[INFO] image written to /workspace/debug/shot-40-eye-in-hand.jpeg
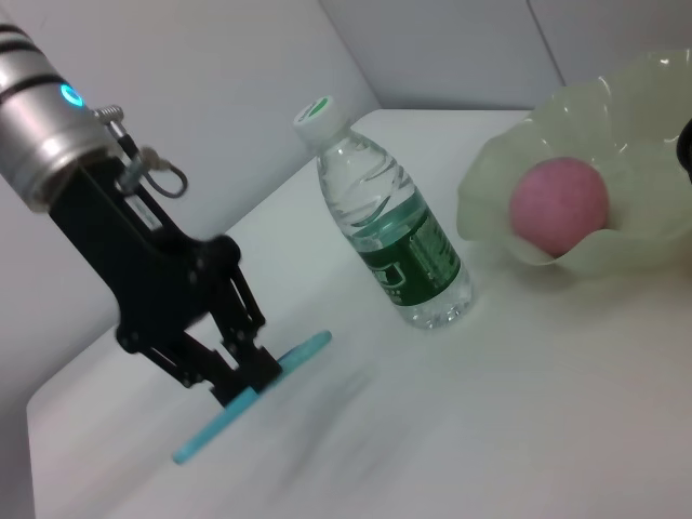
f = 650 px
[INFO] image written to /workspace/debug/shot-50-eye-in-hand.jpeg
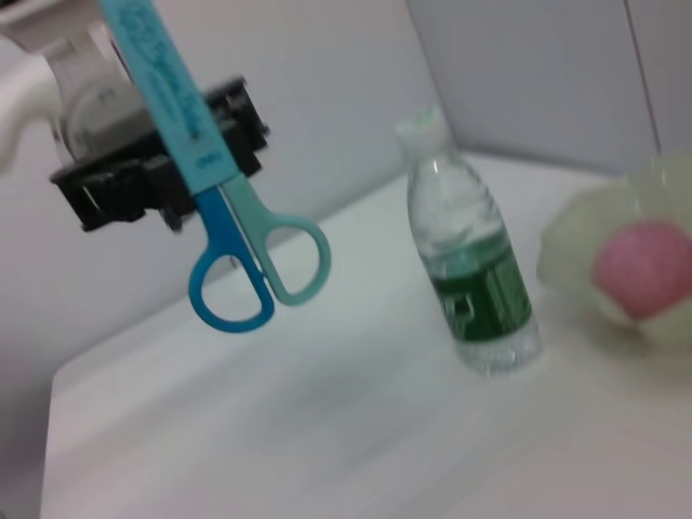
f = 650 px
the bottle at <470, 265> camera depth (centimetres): 41.7
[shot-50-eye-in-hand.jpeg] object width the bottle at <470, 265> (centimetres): 5.8
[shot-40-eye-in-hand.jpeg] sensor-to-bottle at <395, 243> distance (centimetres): 43.1
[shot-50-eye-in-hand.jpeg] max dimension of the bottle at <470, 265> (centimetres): 18.2
